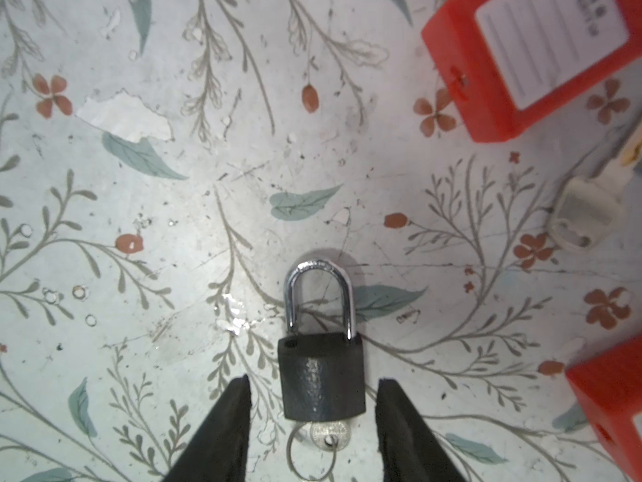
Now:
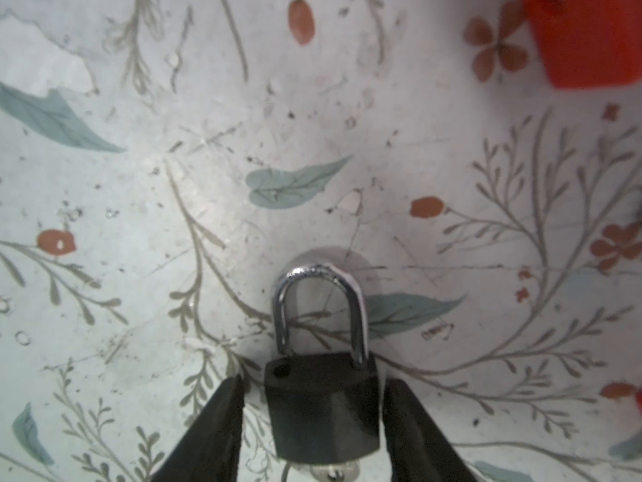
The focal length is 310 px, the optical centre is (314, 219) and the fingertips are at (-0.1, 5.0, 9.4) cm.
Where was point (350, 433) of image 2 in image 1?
[344, 395]
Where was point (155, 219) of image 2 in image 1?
[203, 227]
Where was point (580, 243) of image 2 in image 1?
[506, 248]
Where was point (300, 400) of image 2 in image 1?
[304, 365]
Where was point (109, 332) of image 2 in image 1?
[159, 316]
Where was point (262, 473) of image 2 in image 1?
[270, 445]
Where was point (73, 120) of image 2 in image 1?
[154, 157]
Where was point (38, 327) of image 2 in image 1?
[104, 311]
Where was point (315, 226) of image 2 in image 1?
[317, 233]
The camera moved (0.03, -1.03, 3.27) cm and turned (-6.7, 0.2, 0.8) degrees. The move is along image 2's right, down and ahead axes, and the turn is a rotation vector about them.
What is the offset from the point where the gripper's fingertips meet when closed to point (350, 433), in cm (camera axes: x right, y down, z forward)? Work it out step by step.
Same point in image 1: (344, 395)
Lens distortion: small
Without the rotation = (344, 395) rotated by (6.7, -0.2, -0.8) degrees = (343, 349)
Shift in y = 349 - 433 = -84 px
Pixels from centre = 349 - 219 = 130 px
Depth = (focal length * move down - pixels from centre * move ahead) / shift = (310 * (-1.03) - 130 * 3.27) / (-84) = (-319.3 - 425.1) / (-84) = -744.4 / (-84) = 8.9 cm
Right of the camera: about 1.0 cm
Down from the camera: about 5.7 cm
From the fingertips = (right, down, depth) - fingertips = (1.0, 5.7, 8.9) - (-0.1, 5.0, 9.4) = (1.1, 0.7, -0.5) cm
Would closing now pinch that exact spot? yes
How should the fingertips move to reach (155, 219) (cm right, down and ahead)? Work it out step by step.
Same point in image 1: (203, 227)
Lens distortion: small
Without the rotation = (203, 227) rotated by (6.7, -0.2, -0.8) degrees = (201, 192)
Shift in x = 201 - 155 = 46 px
Pixels from centre = 201 - 314 = -113 px
Depth = (focal length * move right - pixels from centre * move ahead) / shift = (310 * 0.03 - (-113) * 3.27) / 46 = (9.3 - (-369.51)) / 46 = 378.81 / 46 = 8.2 cm
Right of the camera = (x - centre x) * depth / focal length = (155 - 314) * 8.2 / 310 = -4.2 cm
Down from the camera = (y - centre y) * depth / focal length = (219 - 219) * 8.2 / 310 = 0.0 cm
From the fingertips = (right, down, depth) - fingertips = (-4.2, 0.0, 8.2) - (-0.1, 5.0, 9.4) = (-4.1, -5.0, -1.2) cm
Would closing now pinch that exact spot? no
